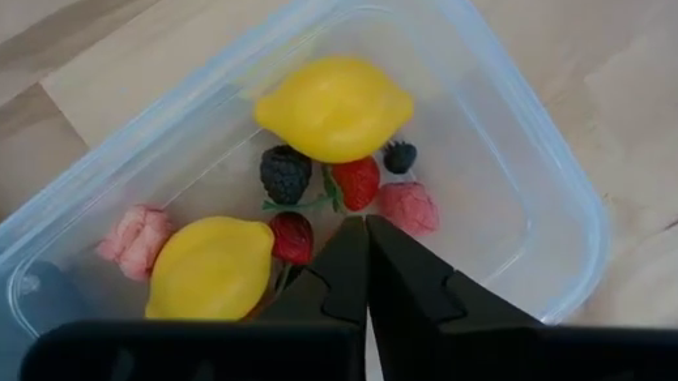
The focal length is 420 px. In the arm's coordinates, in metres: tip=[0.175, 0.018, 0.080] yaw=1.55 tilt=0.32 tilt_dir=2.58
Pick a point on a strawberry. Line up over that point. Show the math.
Strawberry: pixel (290, 226)
Spot straight below the gripper: (307, 190)
Offset right in the picture ≈ -0.008 m
Offset up in the picture ≈ -0.015 m
Picture right, in the arm's axes = (cos(yaw), sin(yaw)) = (cos(1.55), sin(1.55)) = (0.021, 1.000)
Picture up, in the arm's axes = (-sin(yaw), cos(yaw)) = (-1.000, 0.021)
Move = offset right × picture right + offset up × picture up = -0.008 × (0.021, 1.000) + (-0.015) × (-1.000, 0.021) = (0.015, -0.008) m
Goal = tip + move = (0.175, 0.018) + (0.015, -0.008) = (0.190, 0.010) m
Distance to move = √(0.015² + (-0.008)²) = 0.017 m
Lined up before the move (within 0.02 m)? 0.017 < 0.02, so yes
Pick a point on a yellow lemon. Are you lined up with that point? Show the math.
Yellow lemon: pixel (337, 108)
Spot straight below the gripper: (307, 190)
Offset right in the picture ≈ 0.008 m
Offset up in the picture ≈ 0.035 m
Picture right, in the arm's axes = (cos(yaw), sin(yaw)) = (cos(1.55), sin(1.55)) = (0.021, 1.000)
Picture up, in the arm's axes = (-sin(yaw), cos(yaw)) = (-1.000, 0.021)
Move = offset right × picture right + offset up × picture up = 0.008 × (0.021, 1.000) + 0.035 × (-1.000, 0.021) = (-0.035, 0.009) m
Goal = tip + move = (0.175, 0.018) + (-0.035, 0.009) = (0.140, 0.027) m
Distance to move = √((-0.035)² + 0.009²) = 0.036 m
Lined up (within 0.02 m)? 0.036 ≥ 0.02, so no
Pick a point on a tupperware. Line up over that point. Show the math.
Tupperware: pixel (389, 12)
Spot straight below the gripper: (307, 190)
Offset right in the picture ≈ 0.042 m
Offset up in the picture ≈ 0.082 m
Picture right, in the arm's axes = (cos(yaw), sin(yaw)) = (cos(1.55), sin(1.55)) = (0.021, 1.000)
Picture up, in the arm's axes = (-sin(yaw), cos(yaw)) = (-1.000, 0.021)
Move = offset right × picture right + offset up × picture up = 0.042 × (0.021, 1.000) + 0.082 × (-1.000, 0.021) = (-0.081, 0.044) m
Goal = tip + move = (0.175, 0.018) + (-0.081, 0.044) = (0.094, 0.062) m
Distance to move = √((-0.081)² + 0.044²) = 0.092 m
Lined up before the move (within 0.02 m)? 0.092 ≥ 0.02, so no
